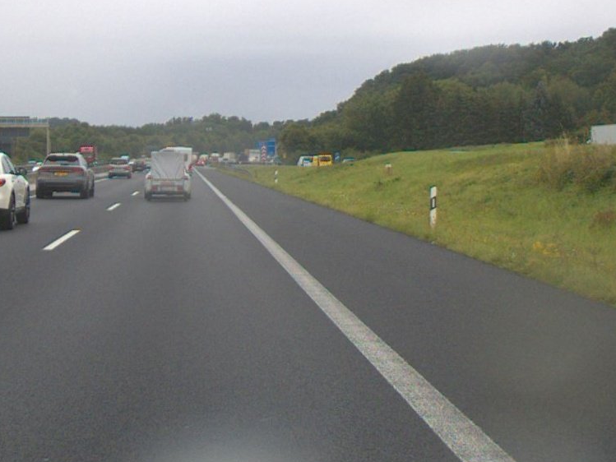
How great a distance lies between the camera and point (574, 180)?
33.7m

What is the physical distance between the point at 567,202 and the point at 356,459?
25.3 metres

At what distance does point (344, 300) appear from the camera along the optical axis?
14.8 meters

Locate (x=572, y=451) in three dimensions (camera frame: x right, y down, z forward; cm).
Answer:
(140, 111, 726)

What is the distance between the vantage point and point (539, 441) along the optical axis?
7.55 meters

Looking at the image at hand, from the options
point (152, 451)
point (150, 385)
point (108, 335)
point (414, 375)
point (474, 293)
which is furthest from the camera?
point (474, 293)

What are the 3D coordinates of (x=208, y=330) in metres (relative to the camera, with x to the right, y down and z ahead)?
(-0.92, 0.86, 12.22)

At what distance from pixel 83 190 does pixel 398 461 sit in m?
44.9

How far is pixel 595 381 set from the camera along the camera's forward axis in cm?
963

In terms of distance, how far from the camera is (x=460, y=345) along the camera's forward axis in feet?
37.3

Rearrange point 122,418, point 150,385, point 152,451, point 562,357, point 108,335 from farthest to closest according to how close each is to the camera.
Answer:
1. point 108,335
2. point 562,357
3. point 150,385
4. point 122,418
5. point 152,451

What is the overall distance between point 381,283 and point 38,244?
871 centimetres

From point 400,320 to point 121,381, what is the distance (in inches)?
175

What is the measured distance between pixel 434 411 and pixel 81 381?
2.51 meters

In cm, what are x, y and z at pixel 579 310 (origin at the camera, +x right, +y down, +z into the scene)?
(287, 80, 1446)

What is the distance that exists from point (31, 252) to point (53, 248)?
1187 millimetres

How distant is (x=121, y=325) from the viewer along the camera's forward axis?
481 inches

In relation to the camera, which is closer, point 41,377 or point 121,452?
point 121,452

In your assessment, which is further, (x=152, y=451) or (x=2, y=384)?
(x=2, y=384)

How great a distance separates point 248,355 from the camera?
413 inches

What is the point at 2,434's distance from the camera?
7469 mm

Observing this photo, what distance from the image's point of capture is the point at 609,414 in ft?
27.8

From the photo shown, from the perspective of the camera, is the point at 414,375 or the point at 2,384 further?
the point at 414,375
